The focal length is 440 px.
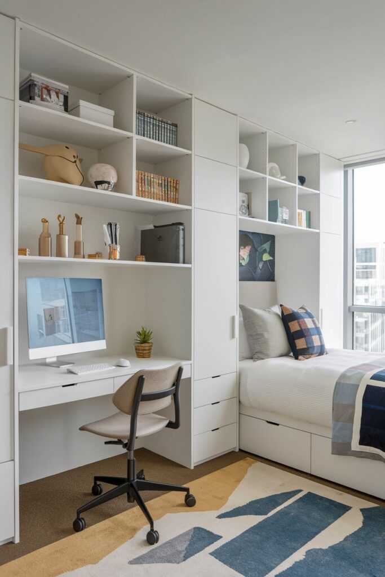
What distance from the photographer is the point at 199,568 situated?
6.45 ft

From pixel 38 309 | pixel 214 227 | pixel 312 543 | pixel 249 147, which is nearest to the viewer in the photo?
pixel 312 543

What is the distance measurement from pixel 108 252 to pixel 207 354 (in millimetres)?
1036

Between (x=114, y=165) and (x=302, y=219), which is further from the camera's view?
(x=302, y=219)

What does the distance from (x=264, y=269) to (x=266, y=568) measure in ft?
9.27

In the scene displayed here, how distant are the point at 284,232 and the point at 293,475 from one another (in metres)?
2.30

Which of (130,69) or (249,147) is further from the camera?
(249,147)

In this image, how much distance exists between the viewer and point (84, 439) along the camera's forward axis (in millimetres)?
3059

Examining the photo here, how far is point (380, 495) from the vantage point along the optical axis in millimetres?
2602

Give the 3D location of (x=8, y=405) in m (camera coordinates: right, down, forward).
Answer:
(-0.90, 0.57, 2.13)

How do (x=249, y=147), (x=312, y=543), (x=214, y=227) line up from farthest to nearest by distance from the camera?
(x=249, y=147), (x=214, y=227), (x=312, y=543)

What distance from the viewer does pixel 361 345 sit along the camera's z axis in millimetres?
4551

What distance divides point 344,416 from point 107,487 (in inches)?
61.2

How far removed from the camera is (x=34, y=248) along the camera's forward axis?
274 centimetres

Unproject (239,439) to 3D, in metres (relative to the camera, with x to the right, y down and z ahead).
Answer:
(0.37, 1.18, 3.41)

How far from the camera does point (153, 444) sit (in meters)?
3.35

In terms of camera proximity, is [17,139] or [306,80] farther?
[306,80]

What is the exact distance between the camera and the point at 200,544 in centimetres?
214

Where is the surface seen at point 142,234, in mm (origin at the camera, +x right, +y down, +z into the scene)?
(-365, -400, 3211)

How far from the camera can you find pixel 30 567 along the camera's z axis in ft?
6.42

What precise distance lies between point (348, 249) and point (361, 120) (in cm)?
151

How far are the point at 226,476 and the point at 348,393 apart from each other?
3.21 ft

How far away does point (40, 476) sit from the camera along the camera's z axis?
2.83 meters
